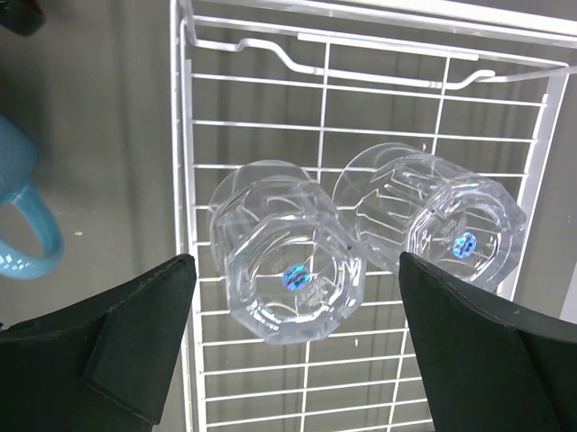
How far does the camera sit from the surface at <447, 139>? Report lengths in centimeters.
About 29.6 centimeters
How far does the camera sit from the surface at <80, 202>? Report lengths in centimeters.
About 24.8 centimeters
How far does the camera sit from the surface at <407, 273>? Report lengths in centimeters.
About 13.7 centimeters
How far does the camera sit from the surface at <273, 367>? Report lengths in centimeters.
About 31.4 centimeters
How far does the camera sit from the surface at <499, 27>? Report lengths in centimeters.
About 16.7 centimeters
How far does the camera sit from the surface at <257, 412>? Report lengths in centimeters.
About 32.3 centimeters
